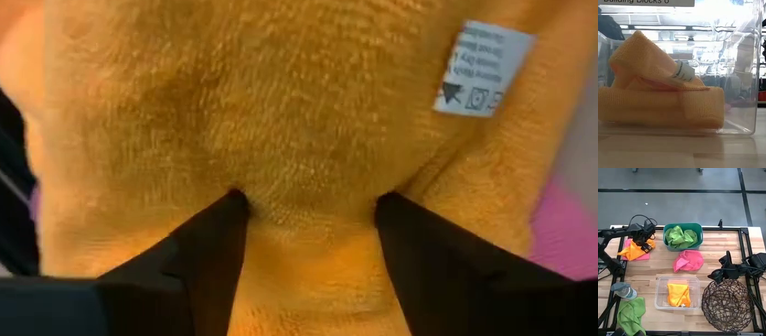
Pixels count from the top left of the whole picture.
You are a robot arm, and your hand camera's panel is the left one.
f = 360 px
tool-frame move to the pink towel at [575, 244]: 9.1 centimetres right; 1.8 centimetres down; 0.7 centimetres forward
